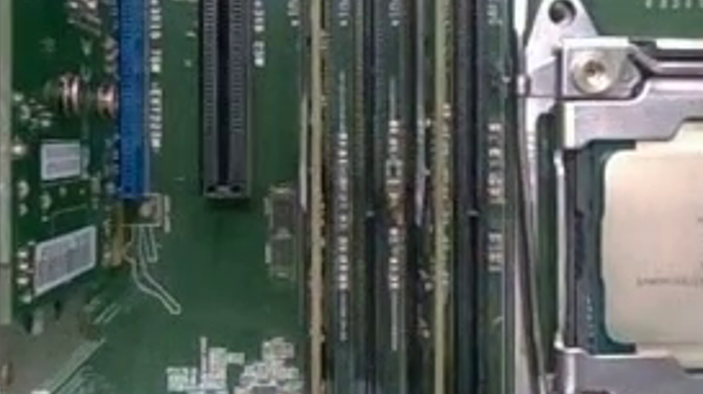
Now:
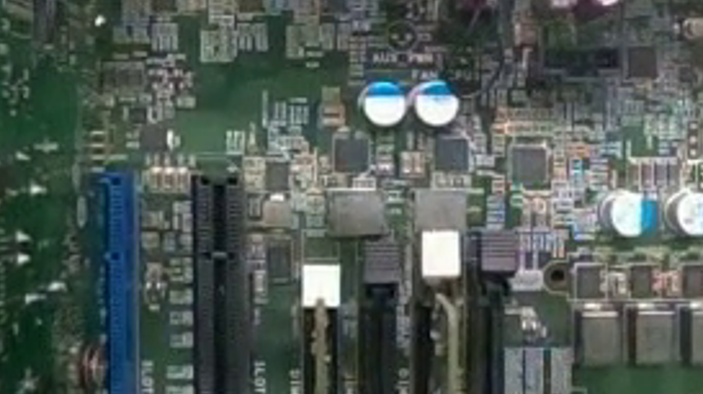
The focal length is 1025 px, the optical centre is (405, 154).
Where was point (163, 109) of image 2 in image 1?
out of view
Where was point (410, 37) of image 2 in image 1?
out of view
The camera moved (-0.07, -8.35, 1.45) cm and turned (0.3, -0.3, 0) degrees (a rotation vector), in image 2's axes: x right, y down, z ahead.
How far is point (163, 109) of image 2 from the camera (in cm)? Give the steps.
Match in image 1: out of view, so can't triangulate
Depth by eye ≈ 18.9 cm
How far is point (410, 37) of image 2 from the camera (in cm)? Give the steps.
Match in image 1: out of view, so can't triangulate
Depth by eye ≈ 19.2 cm
